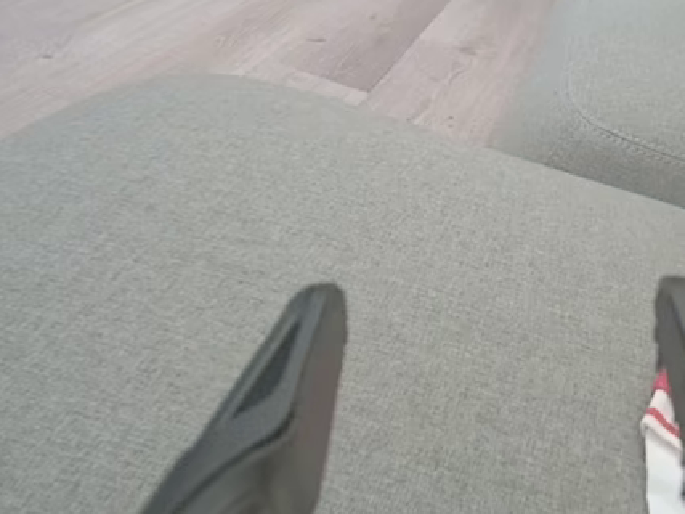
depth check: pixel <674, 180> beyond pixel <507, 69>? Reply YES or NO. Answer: NO
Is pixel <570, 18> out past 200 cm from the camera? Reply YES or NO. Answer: NO
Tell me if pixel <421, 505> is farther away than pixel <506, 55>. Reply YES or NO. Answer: NO
